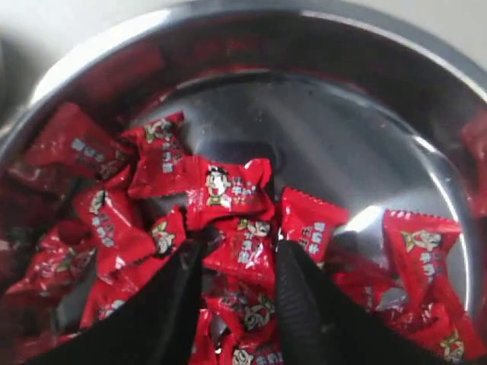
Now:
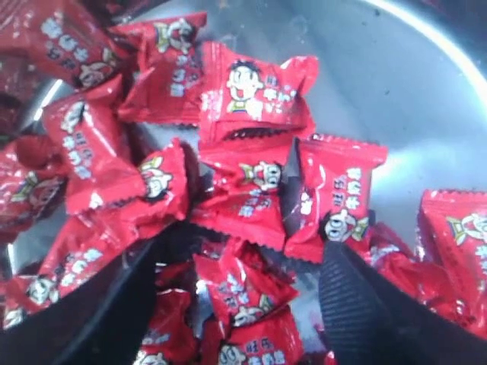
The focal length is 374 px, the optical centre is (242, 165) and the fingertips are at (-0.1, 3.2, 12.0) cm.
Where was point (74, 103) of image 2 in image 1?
[97, 192]
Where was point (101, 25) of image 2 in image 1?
[112, 135]
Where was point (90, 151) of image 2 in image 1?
[112, 226]
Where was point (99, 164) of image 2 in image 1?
[119, 234]
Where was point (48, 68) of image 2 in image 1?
[76, 170]
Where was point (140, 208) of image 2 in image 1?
[153, 263]
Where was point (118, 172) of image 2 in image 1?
[134, 238]
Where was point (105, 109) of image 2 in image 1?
[120, 192]
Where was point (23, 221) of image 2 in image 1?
[66, 287]
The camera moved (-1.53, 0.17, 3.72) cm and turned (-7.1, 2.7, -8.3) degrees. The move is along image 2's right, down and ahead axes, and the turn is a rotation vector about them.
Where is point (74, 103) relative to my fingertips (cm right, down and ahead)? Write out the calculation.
Same point in image 1: (97, 192)
Lens distortion: small
Without the rotation = (97, 192) rotated by (7.1, -2.7, 8.3) degrees = (77, 123)
Disparity in y = 123 - 103 = 20 px
Pixels from centre = 123 - 165 = -42 px
Depth = (focal length × move down - pixels from centre × move ahead) / disparity = (374 × 0.17 - (-42) × 3.72) / 20 = (63.58 - (-156.24)) / 20 = 219.82 / 20 = 11.0 cm
Right of the camera = (x - centre x) × depth / focal length = (74 - 242) × 11.0 / 374 = -4.9 cm
Down from the camera = (y - centre y) × depth / focal length = (103 - 165) × 11.0 / 374 = -1.8 cm
From the fingertips = (right, down, depth) - fingertips = (-4.9, -1.8, 11.0) - (-0.1, 3.2, 12.0) = (-4.8, -5.0, -1.0) cm
Would the fingertips close on that exact spot? no
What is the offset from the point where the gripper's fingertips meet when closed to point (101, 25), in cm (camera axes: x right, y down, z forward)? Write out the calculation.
Same point in image 1: (112, 135)
Lens distortion: small
Without the rotation = (112, 135) rotated by (7.1, -2.7, 8.3) degrees = (98, 66)
Disparity in y = 66 - 25 = 41 px
Pixels from centre = 66 - 165 = -99 px
Depth = (focal length × move down - pixels from centre × move ahead) / disparity = (374 × 0.17 - (-99) × 3.72) / 41 = (63.58 - (-368.28)) / 41 = 431.86 / 41 = 10.5 cm
Right of the camera = (x - centre x) × depth / focal length = (101 - 242) × 10.5 / 374 = -4.0 cm
Down from the camera = (y - centre y) × depth / focal length = (25 - 165) × 10.5 / 374 = -3.9 cm
From the fingertips = (right, down, depth) - fingertips = (-4.0, -3.9, 10.5) - (-0.1, 3.2, 12.0) = (-3.9, -7.1, -1.5) cm
Would the fingertips close on that exact spot? no
